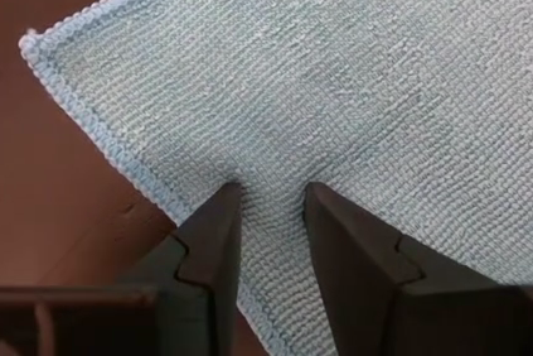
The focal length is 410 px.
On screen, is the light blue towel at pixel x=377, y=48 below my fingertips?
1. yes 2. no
2
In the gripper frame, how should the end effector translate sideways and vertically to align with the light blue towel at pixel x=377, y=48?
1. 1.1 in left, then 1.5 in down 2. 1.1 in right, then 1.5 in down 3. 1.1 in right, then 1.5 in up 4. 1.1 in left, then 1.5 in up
3
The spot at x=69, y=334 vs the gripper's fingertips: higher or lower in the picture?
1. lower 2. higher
1
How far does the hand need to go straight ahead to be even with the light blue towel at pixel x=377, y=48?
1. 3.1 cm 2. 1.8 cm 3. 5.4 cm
2
